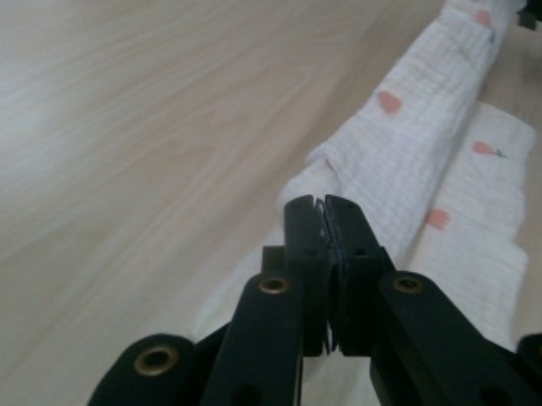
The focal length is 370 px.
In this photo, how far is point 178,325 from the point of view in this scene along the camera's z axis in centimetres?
16.4

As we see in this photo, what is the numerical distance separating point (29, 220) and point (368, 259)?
18.0 centimetres

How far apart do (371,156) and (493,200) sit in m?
0.107

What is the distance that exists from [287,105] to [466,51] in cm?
12.8

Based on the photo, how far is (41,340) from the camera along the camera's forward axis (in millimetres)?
154

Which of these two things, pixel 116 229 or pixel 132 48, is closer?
pixel 116 229

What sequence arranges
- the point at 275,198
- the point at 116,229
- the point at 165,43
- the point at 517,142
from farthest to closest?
1. the point at 165,43
2. the point at 517,142
3. the point at 275,198
4. the point at 116,229

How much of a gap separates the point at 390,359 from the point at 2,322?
0.535 ft

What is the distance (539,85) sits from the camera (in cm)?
33.6

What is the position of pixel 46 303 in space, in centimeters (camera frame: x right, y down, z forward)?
(-9.8, 4.4, 16.3)

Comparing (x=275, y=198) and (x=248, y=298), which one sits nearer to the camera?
(x=248, y=298)

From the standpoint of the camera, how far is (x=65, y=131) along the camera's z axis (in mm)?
229

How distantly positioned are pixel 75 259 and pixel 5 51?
0.194 meters

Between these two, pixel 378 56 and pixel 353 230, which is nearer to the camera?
pixel 353 230

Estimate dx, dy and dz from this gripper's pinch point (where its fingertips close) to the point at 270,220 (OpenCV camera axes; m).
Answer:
(-0.014, 0.002, 0.091)

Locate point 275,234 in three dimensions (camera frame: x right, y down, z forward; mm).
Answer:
(2, 17, 199)

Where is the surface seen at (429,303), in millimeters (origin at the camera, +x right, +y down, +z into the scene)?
(28, 18, 65)

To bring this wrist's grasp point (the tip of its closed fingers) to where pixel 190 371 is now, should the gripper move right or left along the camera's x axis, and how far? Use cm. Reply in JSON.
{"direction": "left", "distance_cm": 2.6}

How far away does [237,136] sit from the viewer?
0.803 ft

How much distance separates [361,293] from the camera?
7.7 cm

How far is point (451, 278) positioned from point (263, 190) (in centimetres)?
11.5

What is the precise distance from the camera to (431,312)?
6.3 cm

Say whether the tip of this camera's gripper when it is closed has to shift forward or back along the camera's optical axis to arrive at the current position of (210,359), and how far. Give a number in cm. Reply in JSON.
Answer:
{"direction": "back", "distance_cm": 5.0}

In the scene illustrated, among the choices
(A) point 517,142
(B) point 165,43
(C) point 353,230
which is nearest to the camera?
(C) point 353,230

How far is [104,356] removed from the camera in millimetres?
153

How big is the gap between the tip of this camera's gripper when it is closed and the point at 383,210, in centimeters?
8.1

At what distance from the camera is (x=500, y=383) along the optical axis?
47 millimetres
